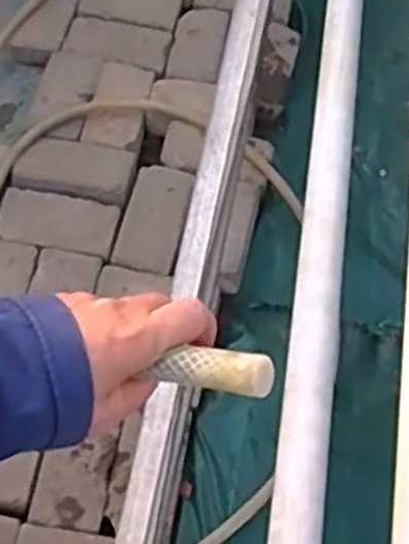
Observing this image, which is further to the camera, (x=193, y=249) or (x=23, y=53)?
(x=23, y=53)

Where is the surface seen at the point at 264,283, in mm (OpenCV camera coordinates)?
(114, 20, 1589)

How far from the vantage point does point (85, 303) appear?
0.447m

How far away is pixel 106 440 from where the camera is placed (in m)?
1.390

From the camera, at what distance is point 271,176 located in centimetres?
168.6

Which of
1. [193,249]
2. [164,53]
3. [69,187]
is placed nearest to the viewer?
[193,249]

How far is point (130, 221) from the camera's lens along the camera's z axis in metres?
1.562

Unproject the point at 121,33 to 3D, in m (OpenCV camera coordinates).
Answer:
(-0.184, -0.530, 1.821)

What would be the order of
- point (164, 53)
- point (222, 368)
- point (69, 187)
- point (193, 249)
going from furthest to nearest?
point (164, 53), point (69, 187), point (193, 249), point (222, 368)

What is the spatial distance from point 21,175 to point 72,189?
3.94 inches

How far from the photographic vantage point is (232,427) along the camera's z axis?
143.7 centimetres

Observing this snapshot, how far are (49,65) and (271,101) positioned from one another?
1.580ft

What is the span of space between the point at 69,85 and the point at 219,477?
0.838 m

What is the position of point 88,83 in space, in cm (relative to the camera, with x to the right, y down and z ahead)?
(-24.0, -39.2, 171.6)

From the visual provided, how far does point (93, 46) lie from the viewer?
1.824m

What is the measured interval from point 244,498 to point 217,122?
724 millimetres

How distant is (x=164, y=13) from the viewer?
1.844 m

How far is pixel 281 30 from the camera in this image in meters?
1.820

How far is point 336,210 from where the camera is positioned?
1174 millimetres

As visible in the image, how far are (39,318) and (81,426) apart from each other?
0.058 metres

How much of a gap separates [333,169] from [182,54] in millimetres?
711

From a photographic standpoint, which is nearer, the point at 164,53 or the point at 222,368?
the point at 222,368
